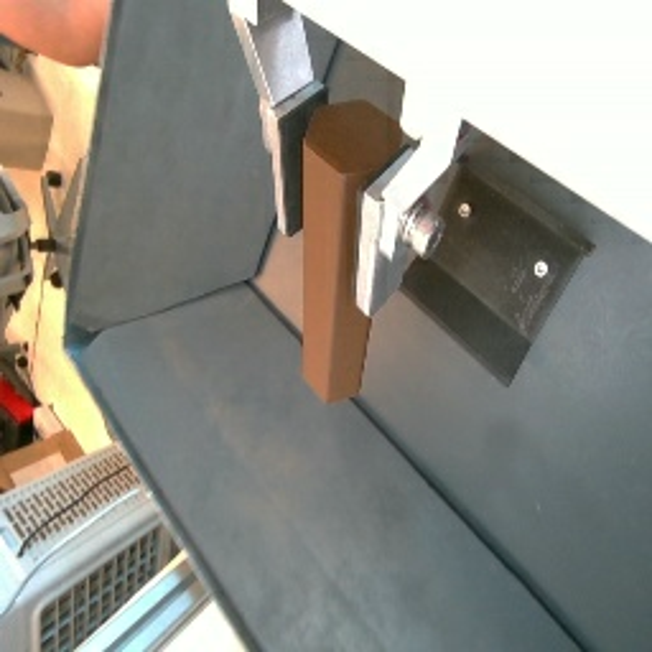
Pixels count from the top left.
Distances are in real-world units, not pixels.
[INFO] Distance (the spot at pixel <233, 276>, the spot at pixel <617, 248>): 0.398 m
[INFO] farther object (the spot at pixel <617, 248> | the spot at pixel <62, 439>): the spot at pixel <62, 439>
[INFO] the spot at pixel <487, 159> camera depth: 0.359 m
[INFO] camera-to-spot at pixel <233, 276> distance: 0.507 m
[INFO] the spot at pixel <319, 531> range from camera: 0.406 m
